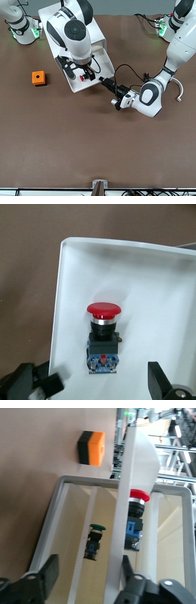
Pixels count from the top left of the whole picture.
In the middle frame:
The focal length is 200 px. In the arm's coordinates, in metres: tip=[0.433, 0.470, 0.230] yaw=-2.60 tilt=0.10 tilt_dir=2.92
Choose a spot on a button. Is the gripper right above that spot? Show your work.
Button: at (103, 336)
Spot straight below the gripper: (88, 327)
Offset right in the picture ~ 0.016 m
Offset up in the picture ~ -0.002 m
Picture right, in the arm's axes = (cos(yaw), sin(yaw)) = (cos(-2.60), sin(-2.60)) = (-0.857, -0.516)
Picture up, in the arm's axes = (-sin(yaw), cos(yaw)) = (0.516, -0.857)
Move = offset right * picture right + offset up * picture up = 0.016 * (-0.857, -0.516) + (-0.002) * (0.516, -0.857) = (-0.015, -0.007) m
Target = tip + move = (0.433, 0.470) + (-0.015, -0.007) = (0.418, 0.463) m
Length of the move = sqrt((-0.015)**2 + (-0.007)**2) = 0.017 m
Lined up (within 0.02 m)? 0.017 < 0.02, so yes
